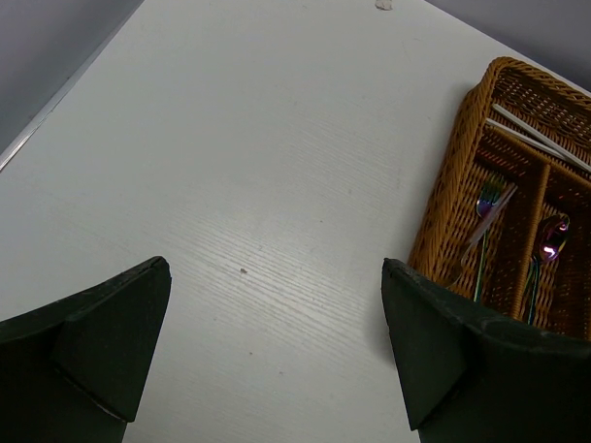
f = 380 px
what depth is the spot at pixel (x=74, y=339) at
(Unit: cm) 8.3 centimetres.
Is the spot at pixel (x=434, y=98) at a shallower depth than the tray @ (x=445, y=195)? No.
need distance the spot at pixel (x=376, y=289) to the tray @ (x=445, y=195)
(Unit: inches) 4.9 inches.
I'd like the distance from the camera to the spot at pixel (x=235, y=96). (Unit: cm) 44.4 centimetres.
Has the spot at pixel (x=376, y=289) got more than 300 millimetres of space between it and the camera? Yes.
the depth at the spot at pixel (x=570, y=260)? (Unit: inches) 17.9 inches.
